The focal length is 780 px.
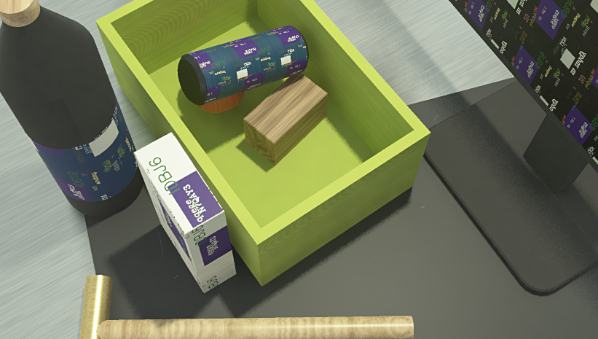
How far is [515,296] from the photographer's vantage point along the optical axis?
0.797m

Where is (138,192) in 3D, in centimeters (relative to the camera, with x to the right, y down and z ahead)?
(-17.4, 2.5, 83.8)

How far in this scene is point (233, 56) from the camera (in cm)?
77.4

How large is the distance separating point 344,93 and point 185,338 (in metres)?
0.309

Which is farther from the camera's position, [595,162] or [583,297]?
[583,297]

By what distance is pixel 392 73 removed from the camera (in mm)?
920

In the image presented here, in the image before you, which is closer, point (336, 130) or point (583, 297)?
point (583, 297)

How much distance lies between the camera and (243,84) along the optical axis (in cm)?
78.5

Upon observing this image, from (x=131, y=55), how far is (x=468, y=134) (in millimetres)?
377

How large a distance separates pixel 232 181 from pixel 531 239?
32.4 cm

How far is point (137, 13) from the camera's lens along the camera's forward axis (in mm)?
812

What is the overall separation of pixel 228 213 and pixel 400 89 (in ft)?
0.949

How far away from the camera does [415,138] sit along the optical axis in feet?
2.431

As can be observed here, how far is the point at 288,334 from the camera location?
29.64 inches

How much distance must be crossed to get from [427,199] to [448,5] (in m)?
0.270

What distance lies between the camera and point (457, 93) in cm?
90.5

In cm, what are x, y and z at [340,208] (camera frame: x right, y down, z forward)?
(4.0, 3.8, 75.5)

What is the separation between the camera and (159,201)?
2.287 feet

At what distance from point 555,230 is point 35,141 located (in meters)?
0.529

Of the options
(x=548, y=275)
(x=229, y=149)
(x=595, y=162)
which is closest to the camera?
(x=595, y=162)

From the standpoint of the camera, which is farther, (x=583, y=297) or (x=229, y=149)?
(x=229, y=149)

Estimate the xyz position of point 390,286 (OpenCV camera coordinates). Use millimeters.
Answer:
(94, 120, 800)

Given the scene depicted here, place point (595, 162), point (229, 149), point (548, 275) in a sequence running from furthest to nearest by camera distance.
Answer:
point (229, 149) → point (548, 275) → point (595, 162)
